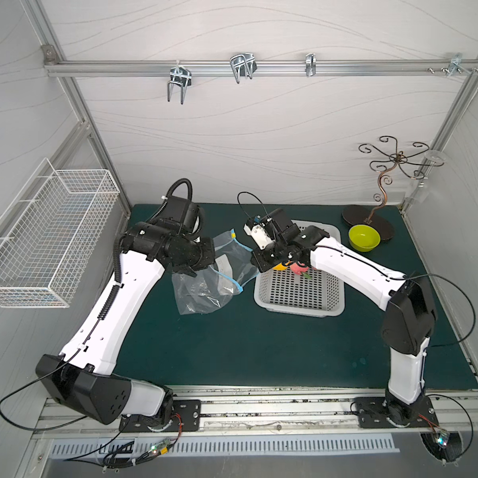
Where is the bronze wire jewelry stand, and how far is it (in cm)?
(353, 216), 119.1 cm
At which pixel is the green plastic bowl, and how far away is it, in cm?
(364, 238), 111.8 cm
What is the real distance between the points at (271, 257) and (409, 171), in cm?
50.5
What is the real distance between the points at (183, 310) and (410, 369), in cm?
64.2
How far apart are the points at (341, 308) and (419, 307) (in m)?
0.311
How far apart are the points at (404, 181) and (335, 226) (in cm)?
27.3
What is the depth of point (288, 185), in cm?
119.0
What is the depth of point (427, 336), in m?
0.547
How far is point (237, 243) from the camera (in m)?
0.814
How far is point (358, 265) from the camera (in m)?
0.559
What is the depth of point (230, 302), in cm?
84.3
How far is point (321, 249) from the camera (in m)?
0.598
